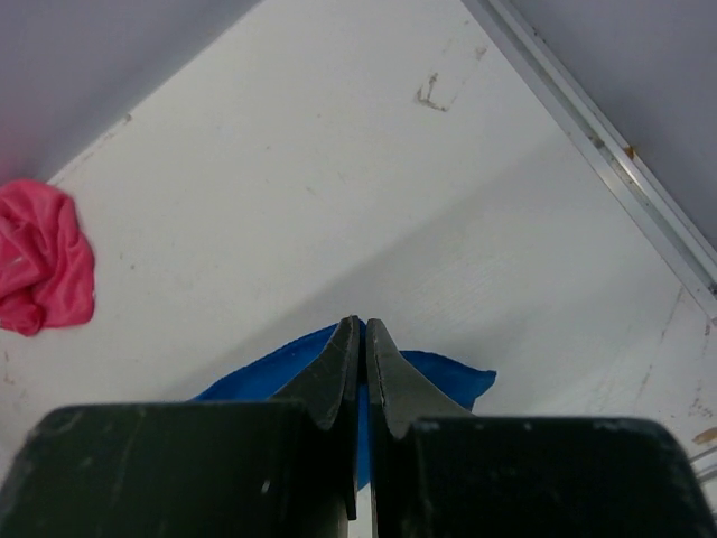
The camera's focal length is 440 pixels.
How much distance separates the camera from the spot at pixel <696, 361> in centimetres? Round it.
Approximately 40 centimeters.
What distance separates the spot at pixel <98, 45> from the camera in centimetres? Round it.
Approximately 55 centimeters.
So how far is the spot at pixel <52, 321> from the spot at pixel <553, 102> in centimetres? Round it.
Approximately 71 centimeters.
What depth would a depth sensor at the camera report for the spot at pixel <553, 102> in centimetres? Round it.
Approximately 46 centimeters.
Distance between the spot at pixel <245, 328> and the spot at pixel <98, 45> please
Give it in centimetres. Round it.
Approximately 41 centimeters.
Estimate how far from the lens the spot at pixel <52, 321> is. Give it in centimetres. Round it.
Approximately 61 centimeters.
Find the distance between the spot at pixel <696, 361> and the spot at pixel <167, 185>. Give it in centimetres. Round it.
Approximately 63 centimeters.
